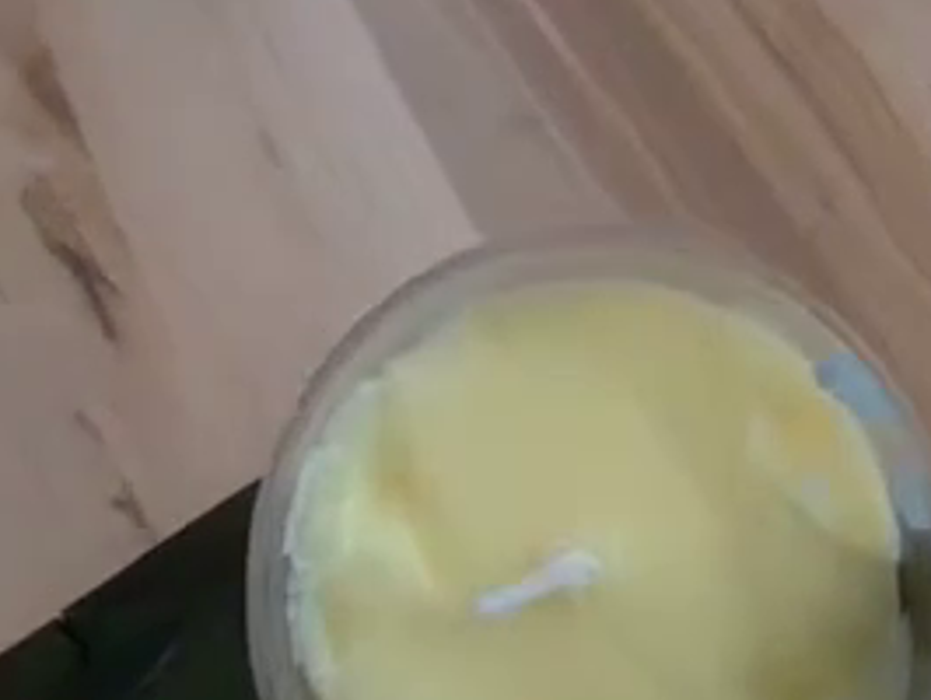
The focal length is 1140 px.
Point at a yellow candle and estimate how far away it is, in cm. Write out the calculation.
Location: (593, 544)
Edge pixels: (291, 606), (895, 579)
Size in the image = √((895 − 291)² + (606 − 579)²) = 605 px
Real size ≈ 4.4 cm
Distance = focal length × real size ÷ size in the image = 1140 × 4.4 ÷ 605 = 8.3 cm
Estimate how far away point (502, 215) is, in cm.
15.0
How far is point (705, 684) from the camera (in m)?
0.080
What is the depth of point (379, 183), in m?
0.155
